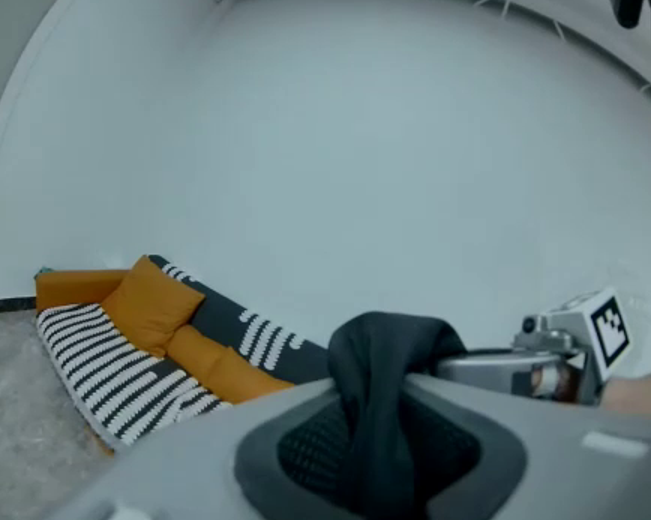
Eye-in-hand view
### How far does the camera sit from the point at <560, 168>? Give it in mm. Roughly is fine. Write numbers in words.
Eight hundred fifteen millimetres.

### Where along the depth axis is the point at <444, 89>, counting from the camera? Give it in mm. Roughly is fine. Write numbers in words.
One thousand eleven millimetres.

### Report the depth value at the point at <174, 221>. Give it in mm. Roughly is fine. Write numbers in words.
One thousand four hundred twenty-three millimetres.

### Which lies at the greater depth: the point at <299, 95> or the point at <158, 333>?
The point at <299, 95>.

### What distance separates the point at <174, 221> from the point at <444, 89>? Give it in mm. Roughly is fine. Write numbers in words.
One thousand eight hundred seventy-two millimetres.

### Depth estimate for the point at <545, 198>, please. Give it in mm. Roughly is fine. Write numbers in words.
Eight hundred forty-four millimetres.

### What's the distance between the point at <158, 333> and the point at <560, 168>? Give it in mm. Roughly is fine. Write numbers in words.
Two thousand three hundred ninety-three millimetres.

